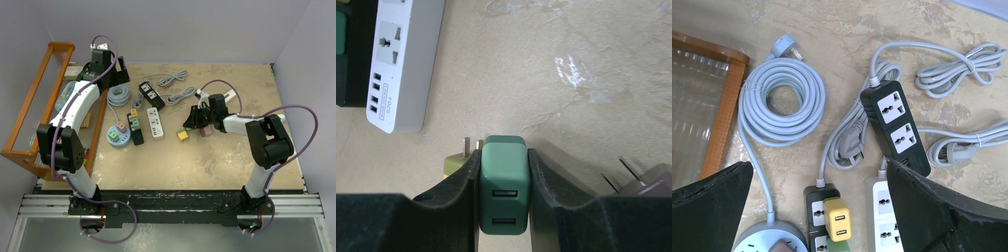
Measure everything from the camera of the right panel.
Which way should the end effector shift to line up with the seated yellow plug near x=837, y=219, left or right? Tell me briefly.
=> Right, as far as I can tell.
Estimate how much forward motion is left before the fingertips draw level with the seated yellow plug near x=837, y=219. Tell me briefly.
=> 1.9 cm forward.
